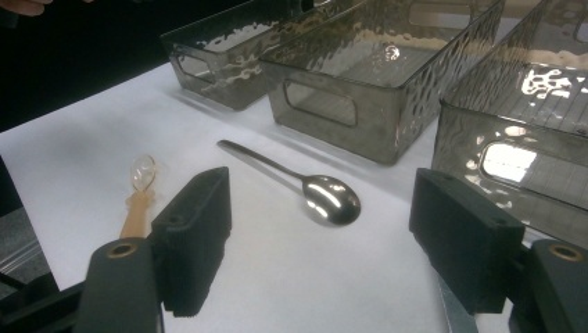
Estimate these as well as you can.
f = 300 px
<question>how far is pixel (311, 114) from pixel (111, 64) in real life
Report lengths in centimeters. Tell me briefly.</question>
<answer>Roughly 46.5 centimetres.</answer>
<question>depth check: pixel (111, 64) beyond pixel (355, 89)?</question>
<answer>yes</answer>
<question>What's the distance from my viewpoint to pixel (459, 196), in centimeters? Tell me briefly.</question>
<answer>Around 8.0 centimetres.</answer>
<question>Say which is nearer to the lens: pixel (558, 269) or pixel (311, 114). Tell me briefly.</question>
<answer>Pixel (558, 269) is nearer.</answer>
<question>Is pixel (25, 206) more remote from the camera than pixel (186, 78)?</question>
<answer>no</answer>
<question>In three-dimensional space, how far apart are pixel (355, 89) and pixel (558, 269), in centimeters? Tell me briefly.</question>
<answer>Somewhere around 19.6 centimetres.</answer>
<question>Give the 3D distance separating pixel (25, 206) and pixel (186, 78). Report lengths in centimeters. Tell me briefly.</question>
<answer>I'd say 24.0 centimetres.</answer>
